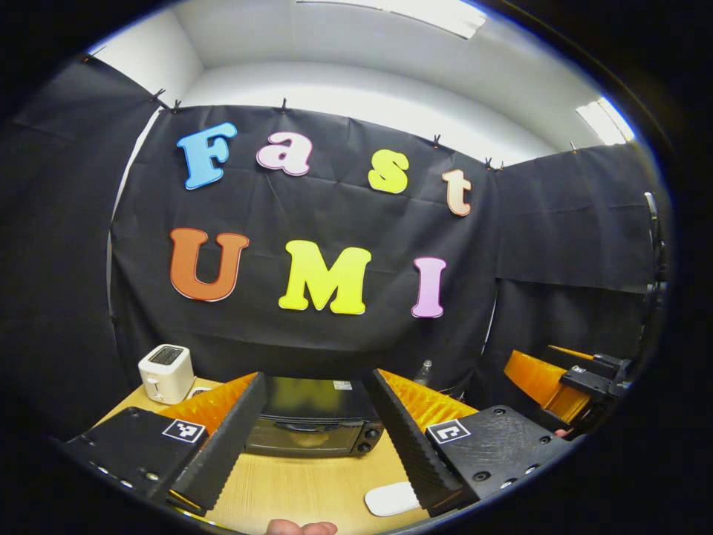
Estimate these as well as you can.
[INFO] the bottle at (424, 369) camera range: 71 cm
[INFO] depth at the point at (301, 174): 80 cm
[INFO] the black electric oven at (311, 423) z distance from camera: 36 cm
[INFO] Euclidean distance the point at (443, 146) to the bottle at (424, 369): 114 cm
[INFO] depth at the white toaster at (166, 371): 41 cm
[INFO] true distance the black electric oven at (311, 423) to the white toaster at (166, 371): 41 cm
